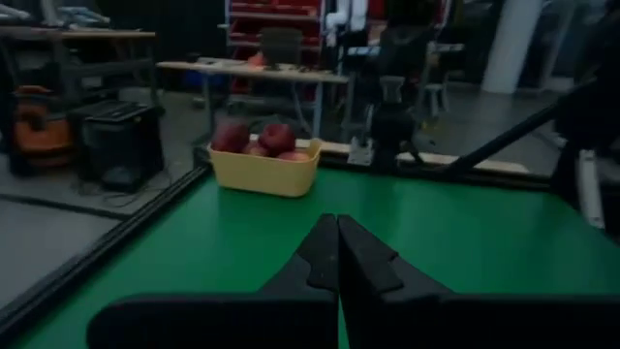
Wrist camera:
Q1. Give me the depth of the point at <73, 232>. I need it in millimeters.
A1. 1812 mm

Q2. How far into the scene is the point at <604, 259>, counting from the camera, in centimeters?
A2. 46.1 cm

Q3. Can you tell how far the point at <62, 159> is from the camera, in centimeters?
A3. 242.8 cm

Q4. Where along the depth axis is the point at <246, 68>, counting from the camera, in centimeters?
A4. 307.0 cm

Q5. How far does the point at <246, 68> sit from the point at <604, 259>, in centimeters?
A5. 306.5 cm

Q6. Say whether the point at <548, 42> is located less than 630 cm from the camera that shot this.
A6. yep

